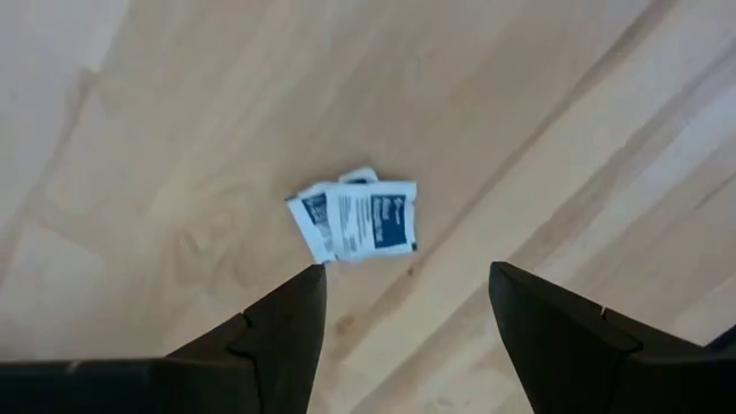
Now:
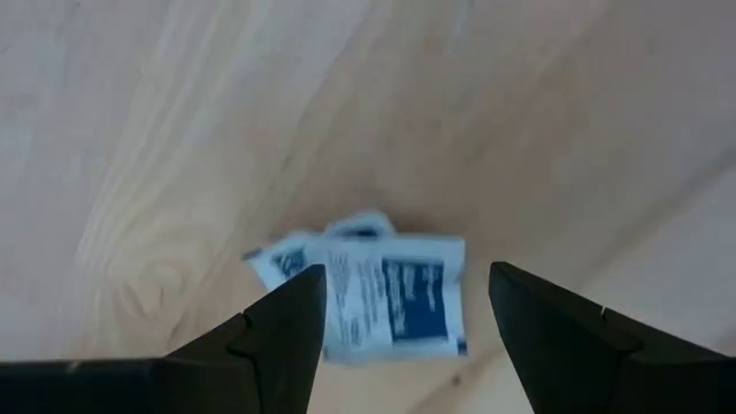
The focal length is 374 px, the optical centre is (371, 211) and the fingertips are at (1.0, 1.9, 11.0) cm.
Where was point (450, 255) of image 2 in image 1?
[409, 191]
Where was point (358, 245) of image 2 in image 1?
[356, 189]
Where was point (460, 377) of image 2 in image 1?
[412, 270]
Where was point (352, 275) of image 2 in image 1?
[352, 208]
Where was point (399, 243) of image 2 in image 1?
[380, 185]
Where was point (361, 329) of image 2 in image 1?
[356, 242]
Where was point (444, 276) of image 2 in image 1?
[405, 203]
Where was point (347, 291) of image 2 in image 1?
[348, 219]
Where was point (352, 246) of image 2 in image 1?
[353, 190]
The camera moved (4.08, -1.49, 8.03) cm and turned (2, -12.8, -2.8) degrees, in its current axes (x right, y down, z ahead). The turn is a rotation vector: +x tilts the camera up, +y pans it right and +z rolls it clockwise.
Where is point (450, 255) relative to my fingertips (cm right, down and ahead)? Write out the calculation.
Match in image 1: (409, 191)
Lens distortion: small
Without the rotation = (409, 191) rotated by (-2, 12.8, 2.8) degrees = (497, 208)
Disparity in x = 497 - 450 = 47 px
Pixels from centre = 497 - 371 = 126 px
Depth = (focal length * move right - pixels from centre * move ahead) / disparity = (374 * 4.08 - 126 * 8.03) / 47 = (1525.92 - 1011.78) / 47 = 514.14 / 47 = 10.9 cm
Right of the camera = (x - centre x) * depth / focal length = (450 - 371) * 10.9 / 374 = 2.3 cm
Down from the camera = (y - centre y) * depth / focal length = (255 - 211) * 10.9 / 374 = 1.3 cm
From the fingertips = (right, down, depth) - fingertips = (2.3, 1.3, 10.9) - (1.0, 1.9, 11.0) = (1.3, -0.6, -0.1) cm
If I closed now, would that point be between the fingertips? yes
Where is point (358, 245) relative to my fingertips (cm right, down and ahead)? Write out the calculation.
Match in image 1: (356, 189)
Lens distortion: small
Without the rotation = (356, 189) rotated by (-2, 12.8, 2.8) degrees = (441, 203)
Disparity in x = 441 - 358 = 83 px
Pixels from centre = 441 - 371 = 70 px
Depth = (focal length * move right - pixels from centre * move ahead) / disparity = (374 * 4.08 - 70 * 8.03) / 83 = (1525.92 - 562.1) / 83 = 963.82 / 83 = 11.6 cm
Right of the camera = (x - centre x) * depth / focal length = (358 - 371) * 11.6 / 374 = -0.4 cm
Down from the camera = (y - centre y) * depth / focal length = (245 - 211) * 11.6 / 374 = 1.1 cm
From the fingertips = (right, down, depth) - fingertips = (-0.4, 1.1, 11.6) - (1.0, 1.9, 11.0) = (-1.4, -0.8, 0.6) cm
If I closed now, would that point be between the fingertips? maybe
